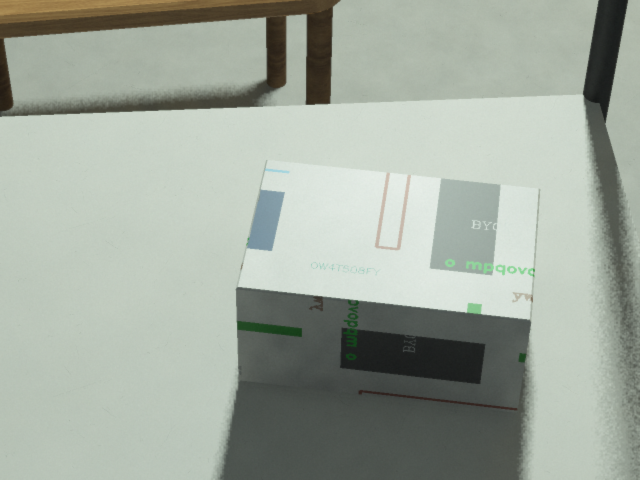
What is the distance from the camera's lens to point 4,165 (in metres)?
0.81

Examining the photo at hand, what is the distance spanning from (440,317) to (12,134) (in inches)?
10.48

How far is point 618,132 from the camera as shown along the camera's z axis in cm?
230.0

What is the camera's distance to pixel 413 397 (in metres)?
0.71

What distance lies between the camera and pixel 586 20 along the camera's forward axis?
2469 millimetres

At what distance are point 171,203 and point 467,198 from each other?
156mm

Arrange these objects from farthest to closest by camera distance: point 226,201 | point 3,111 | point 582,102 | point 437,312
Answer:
1. point 3,111
2. point 582,102
3. point 226,201
4. point 437,312

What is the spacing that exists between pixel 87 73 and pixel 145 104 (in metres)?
0.11

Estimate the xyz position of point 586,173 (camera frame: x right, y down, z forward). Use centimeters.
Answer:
(13.0, -3.2, 81.7)

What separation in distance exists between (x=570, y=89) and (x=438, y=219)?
1.69 m

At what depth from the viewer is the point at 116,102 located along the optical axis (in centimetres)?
232.8

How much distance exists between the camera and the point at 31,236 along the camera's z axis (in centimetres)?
78.2

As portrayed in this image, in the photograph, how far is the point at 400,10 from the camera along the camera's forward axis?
247.9 cm

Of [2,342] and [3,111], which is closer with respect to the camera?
[2,342]

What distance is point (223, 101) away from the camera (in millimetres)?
2333

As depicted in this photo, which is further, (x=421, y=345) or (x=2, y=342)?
(x=2, y=342)

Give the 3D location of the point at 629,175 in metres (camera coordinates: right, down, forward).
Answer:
(0.413, -0.086, 2.241)
